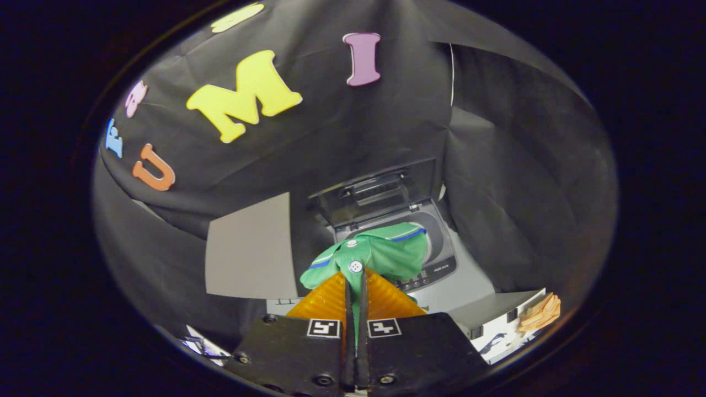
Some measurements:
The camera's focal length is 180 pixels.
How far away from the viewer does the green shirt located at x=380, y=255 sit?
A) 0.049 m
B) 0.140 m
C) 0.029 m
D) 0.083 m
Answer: B
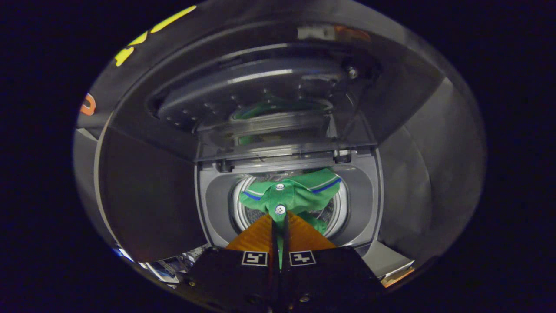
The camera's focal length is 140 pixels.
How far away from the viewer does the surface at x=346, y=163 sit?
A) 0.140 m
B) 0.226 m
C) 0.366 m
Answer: A
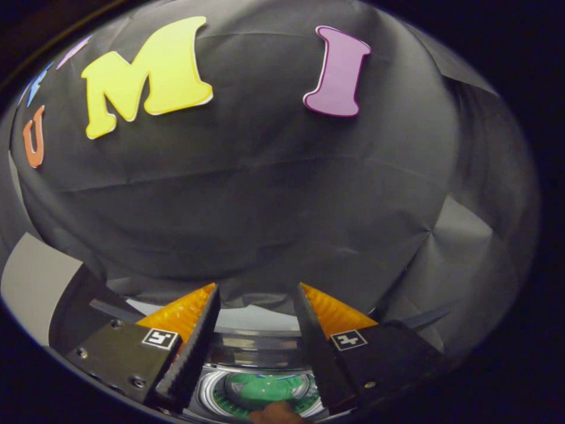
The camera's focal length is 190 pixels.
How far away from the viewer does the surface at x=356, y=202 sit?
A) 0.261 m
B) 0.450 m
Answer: B
